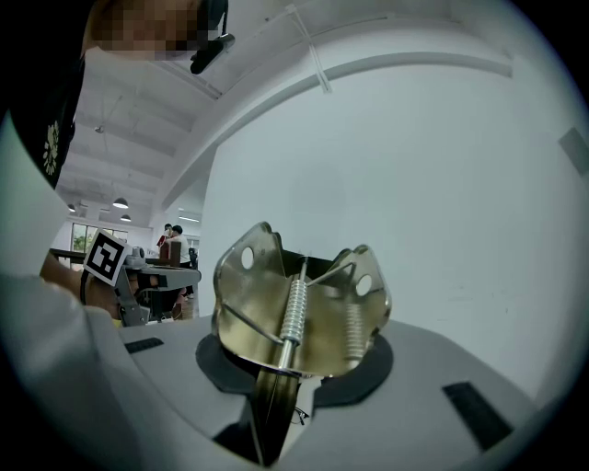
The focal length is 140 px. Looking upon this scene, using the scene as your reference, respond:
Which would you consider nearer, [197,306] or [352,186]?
[352,186]

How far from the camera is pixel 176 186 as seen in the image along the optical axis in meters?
1.730

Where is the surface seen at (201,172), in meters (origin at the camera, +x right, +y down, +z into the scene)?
(-1.189, -0.771, 1.438)

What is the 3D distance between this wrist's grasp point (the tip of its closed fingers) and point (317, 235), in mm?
351

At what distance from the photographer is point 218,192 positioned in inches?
33.64

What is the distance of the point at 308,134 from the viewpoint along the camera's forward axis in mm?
523

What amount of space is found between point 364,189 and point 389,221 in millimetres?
122

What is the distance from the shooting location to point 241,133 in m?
0.840

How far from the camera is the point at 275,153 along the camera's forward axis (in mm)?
612

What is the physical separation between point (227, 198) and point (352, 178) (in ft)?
2.289

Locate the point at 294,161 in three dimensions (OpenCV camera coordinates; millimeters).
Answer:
(-8, -306, 541)

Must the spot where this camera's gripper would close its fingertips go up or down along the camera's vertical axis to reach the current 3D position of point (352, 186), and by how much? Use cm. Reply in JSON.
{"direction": "up", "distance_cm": 20.5}

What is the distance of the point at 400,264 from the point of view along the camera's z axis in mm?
309

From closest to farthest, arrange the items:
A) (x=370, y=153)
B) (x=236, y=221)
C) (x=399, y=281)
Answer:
(x=399, y=281) < (x=370, y=153) < (x=236, y=221)

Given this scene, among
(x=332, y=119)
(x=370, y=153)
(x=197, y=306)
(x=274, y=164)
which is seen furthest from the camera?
(x=197, y=306)

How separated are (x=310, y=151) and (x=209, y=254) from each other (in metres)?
0.833

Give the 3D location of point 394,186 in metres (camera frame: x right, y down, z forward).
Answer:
(0.280, -0.139, 0.339)

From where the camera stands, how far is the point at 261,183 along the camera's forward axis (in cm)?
62.7

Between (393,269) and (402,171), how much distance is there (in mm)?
284

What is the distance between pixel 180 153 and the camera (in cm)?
205.1

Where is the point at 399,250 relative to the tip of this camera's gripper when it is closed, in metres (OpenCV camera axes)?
(0.278, -0.010, 0.208)

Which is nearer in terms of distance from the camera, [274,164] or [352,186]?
[352,186]

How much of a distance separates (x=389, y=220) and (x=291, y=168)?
1.373 feet

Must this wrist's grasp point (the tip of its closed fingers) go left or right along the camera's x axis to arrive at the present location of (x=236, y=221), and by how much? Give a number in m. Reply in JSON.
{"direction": "left", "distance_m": 0.305}

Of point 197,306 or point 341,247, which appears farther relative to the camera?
point 197,306

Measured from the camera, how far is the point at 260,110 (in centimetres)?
73.8

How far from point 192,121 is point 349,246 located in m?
3.655
